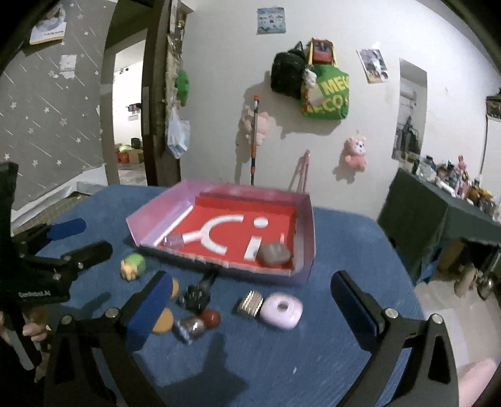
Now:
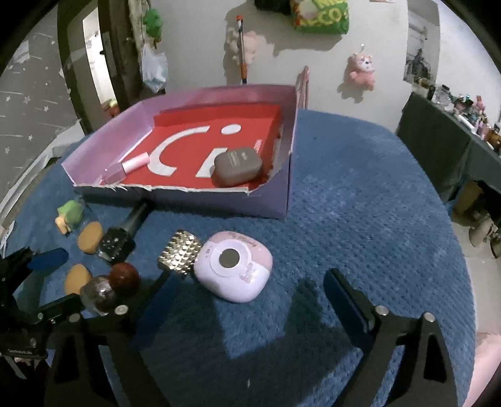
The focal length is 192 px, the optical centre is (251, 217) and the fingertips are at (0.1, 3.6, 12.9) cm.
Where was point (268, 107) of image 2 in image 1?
[288, 208]
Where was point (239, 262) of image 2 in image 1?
[287, 309]
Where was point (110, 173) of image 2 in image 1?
[171, 241]
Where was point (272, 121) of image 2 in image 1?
[290, 218]
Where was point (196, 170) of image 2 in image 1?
[243, 253]
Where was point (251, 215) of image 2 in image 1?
[284, 285]
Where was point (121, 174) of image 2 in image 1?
[182, 245]
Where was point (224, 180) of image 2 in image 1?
[267, 264]
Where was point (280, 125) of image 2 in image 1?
[295, 222]
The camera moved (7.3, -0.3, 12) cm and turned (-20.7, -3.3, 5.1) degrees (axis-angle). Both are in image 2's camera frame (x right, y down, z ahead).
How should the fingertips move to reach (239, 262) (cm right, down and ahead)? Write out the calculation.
In image 1: (287, 309)
Lens distortion: too large to triangulate
Depth by eye ≈ 11.8 cm
Right of the camera = (x − centre x) × depth ÷ focal length = (239 − 251) × 11.8 ÷ 192 = -0.7 cm
Down from the camera = (y − centre y) × depth ÷ focal length = (262 − 217) × 11.8 ÷ 192 = 2.8 cm
From the fingertips = (right, down, depth) − fingertips = (-0.7, 2.8, 11.8) − (0.1, 3.6, 12.9) = (-0.8, -0.8, -1.1) cm
If I closed now, would that point be between the fingertips? maybe
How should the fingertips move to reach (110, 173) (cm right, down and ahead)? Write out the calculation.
In image 1: (171, 241)
Lens distortion: too large to triangulate
Depth by eye ≈ 20.7 cm
Right of the camera ≈ -19.3 cm
Down from the camera ≈ -6.0 cm
From the fingertips = (right, down, depth) − fingertips = (-19.3, -6.0, 20.7) − (0.1, 3.6, 12.9) = (-19.4, -9.6, 7.8) cm
If I closed now, would that point be between the fingertips? no
